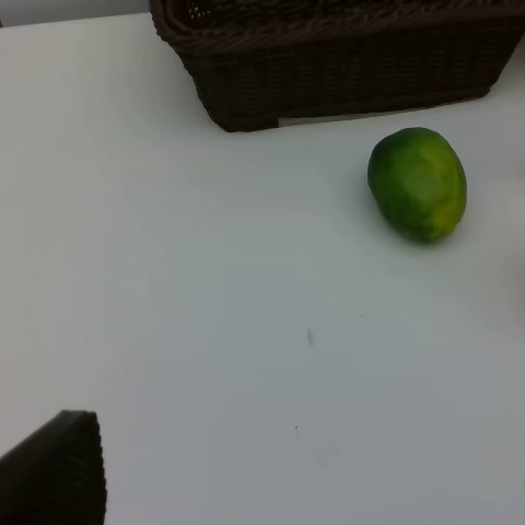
<question>For a person standing where the camera is and facing the same way, which hand, left or right, is nearer to the green fruit located at [416, 170]?
[A] left
[B] right</question>
<answer>B</answer>
<question>If this photo were rotated 180 degrees, which side would the green fruit located at [416, 170] be on, left or right?
[A] left
[B] right</question>
<answer>A</answer>
